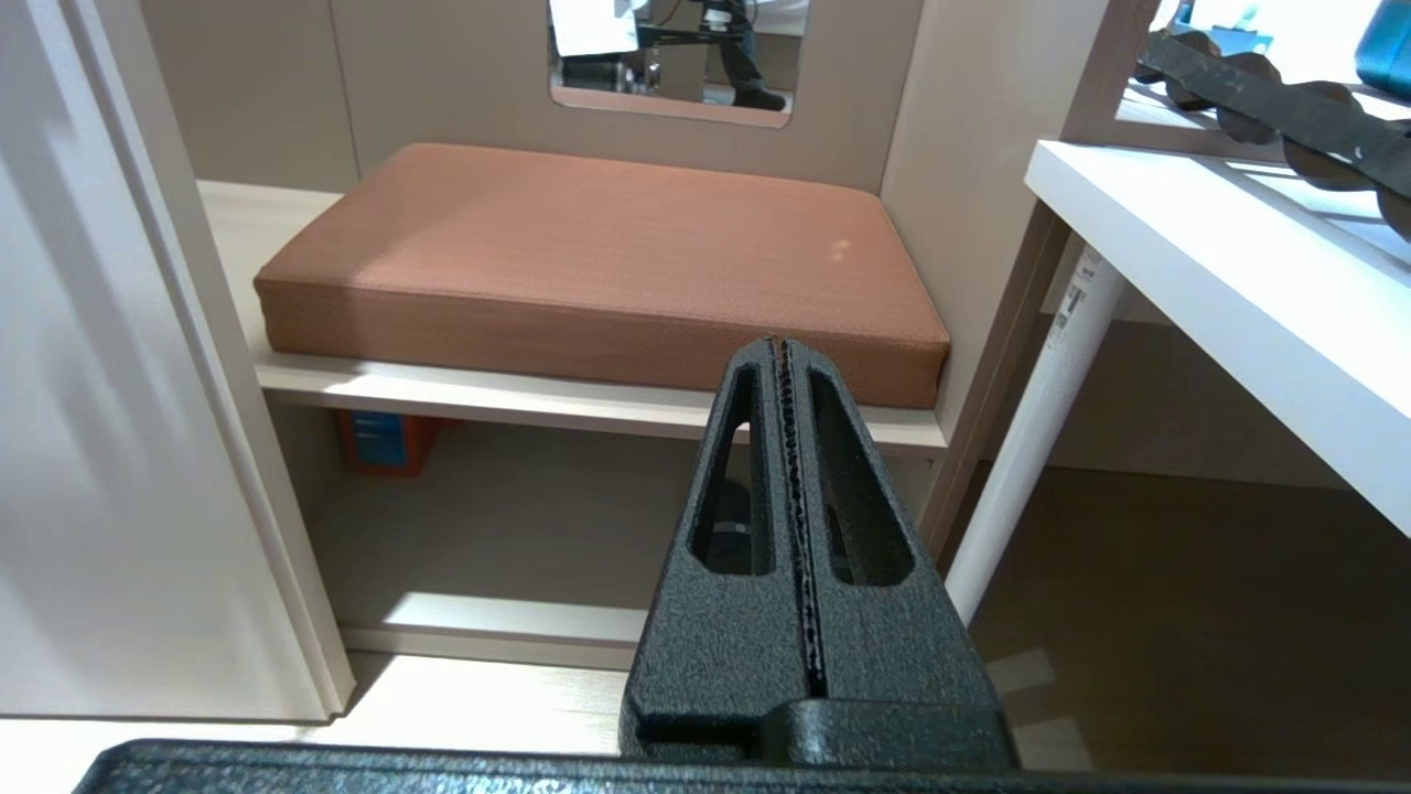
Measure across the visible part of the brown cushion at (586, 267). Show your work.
Physical size ≈ 65.4 cm
Edge pixels: (291, 241), (927, 299)
Size in pixels = sqrt((927 - 291)^2 + (299 - 241)^2) = 639 px
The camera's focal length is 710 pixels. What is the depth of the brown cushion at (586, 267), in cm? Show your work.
Distance from the camera = focal length * physical size / size in pixels = 710 * 65.4 / 639 = 72.7 cm
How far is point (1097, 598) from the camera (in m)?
1.091
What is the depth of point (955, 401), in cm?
68.9
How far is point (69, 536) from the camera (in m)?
0.648
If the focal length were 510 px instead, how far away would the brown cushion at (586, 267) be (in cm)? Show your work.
Distance from the camera = focal length * physical size / size in pixels = 510 * 65.4 / 639 = 52.2 cm
